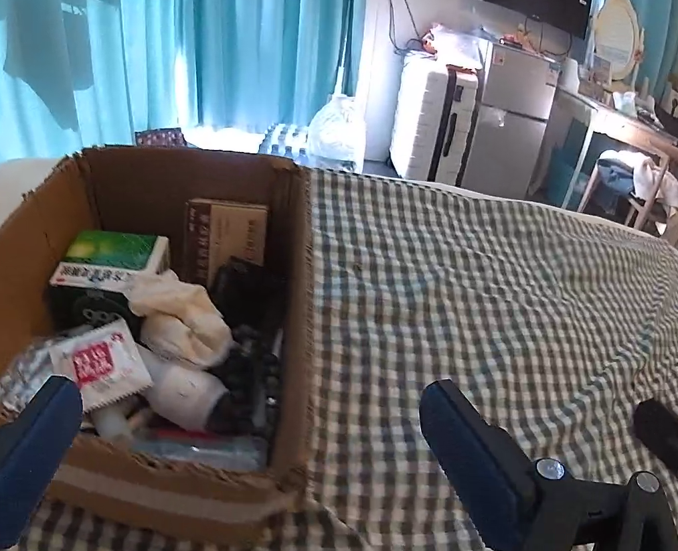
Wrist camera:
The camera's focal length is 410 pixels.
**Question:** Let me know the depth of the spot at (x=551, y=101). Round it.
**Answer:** 1.7 m.

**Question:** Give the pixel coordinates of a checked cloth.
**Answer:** (x=467, y=312)

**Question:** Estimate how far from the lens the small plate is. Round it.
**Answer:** No small plate in this image.

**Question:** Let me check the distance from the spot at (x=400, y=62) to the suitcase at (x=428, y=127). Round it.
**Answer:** 0.5 m.

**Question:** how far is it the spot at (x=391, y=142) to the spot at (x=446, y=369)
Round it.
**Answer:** 2.0 m.

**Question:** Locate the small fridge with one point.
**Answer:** (x=509, y=118)

